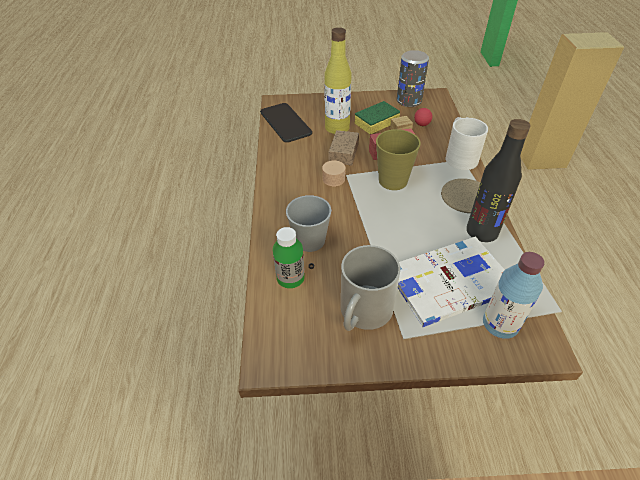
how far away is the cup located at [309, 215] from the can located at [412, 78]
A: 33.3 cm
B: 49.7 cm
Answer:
B
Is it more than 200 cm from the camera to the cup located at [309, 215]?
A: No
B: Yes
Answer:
A
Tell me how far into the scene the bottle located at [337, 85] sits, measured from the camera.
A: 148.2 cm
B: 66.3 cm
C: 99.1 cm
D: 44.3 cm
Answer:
C
